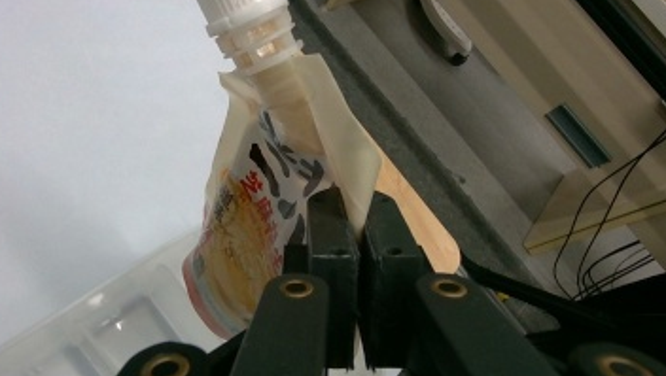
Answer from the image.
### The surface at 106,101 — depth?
32.1 centimetres

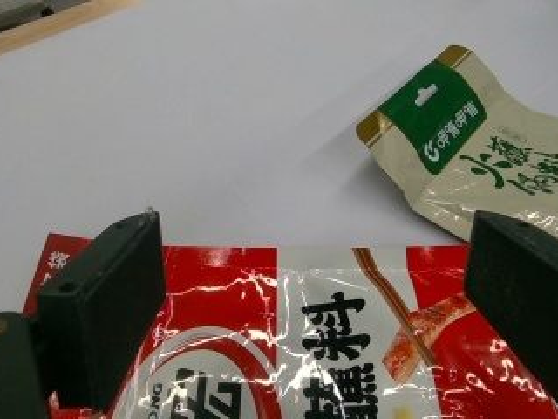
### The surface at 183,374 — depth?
14.5 centimetres

